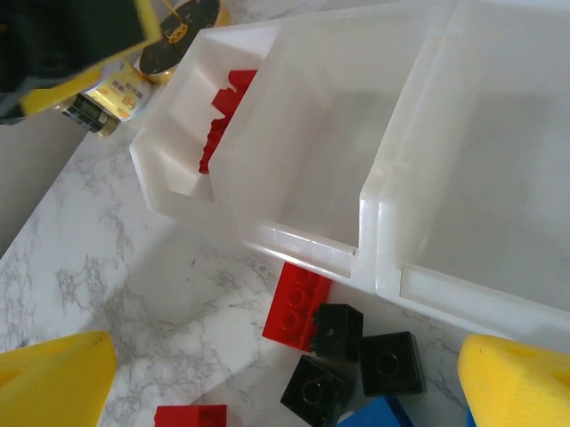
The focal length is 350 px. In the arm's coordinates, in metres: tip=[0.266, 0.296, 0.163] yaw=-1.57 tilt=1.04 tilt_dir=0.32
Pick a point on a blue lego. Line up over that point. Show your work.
Blue lego: pixel (385, 413)
Where the gripper would land: (396, 385)
Offset right in the picture ~ -0.006 m
Offset up in the picture ~ -0.013 m
Picture right, in the arm's axes = (cos(yaw), sin(yaw)) = (cos(-1.57), sin(-1.57)) = (0.001, -1.000)
Picture up, in the arm's axes = (-sin(yaw), cos(yaw)) = (1.000, 0.001)
Move = offset right * picture right + offset up * picture up = -0.006 * (0.001, -1.000) + (-0.013) * (1.000, 0.001) = (-0.013, 0.006) m
Target = tip + move = (0.266, 0.296) + (-0.013, 0.006) = (0.253, 0.302) m
Length of the move = sqrt((-0.013)**2 + 0.006**2) = 0.014 m
Lined up to begin with (within 0.02 m)? 0.014 < 0.02, so yes
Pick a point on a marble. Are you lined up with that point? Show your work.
Marble: pixel (95, 261)
Where the gripper would land: (396, 385)
Offset right in the picture ~ -0.328 m
Offset up in the picture ~ 0.140 m
Picture right, in the arm's axes = (cos(yaw), sin(yaw)) = (cos(-1.57), sin(-1.57)) = (0.001, -1.000)
Picture up, in the arm's axes = (-sin(yaw), cos(yaw)) = (1.000, 0.001)
Move = offset right * picture right + offset up * picture up = -0.328 * (0.001, -1.000) + 0.140 * (1.000, 0.001) = (0.140, 0.328) m
Target = tip + move = (0.266, 0.296) + (0.140, 0.328) = (0.406, 0.624) m
Length of the move = sqrt(0.140**2 + 0.328**2) = 0.357 m
Lined up (within 0.02 m)? 0.357 >= 0.02, so no
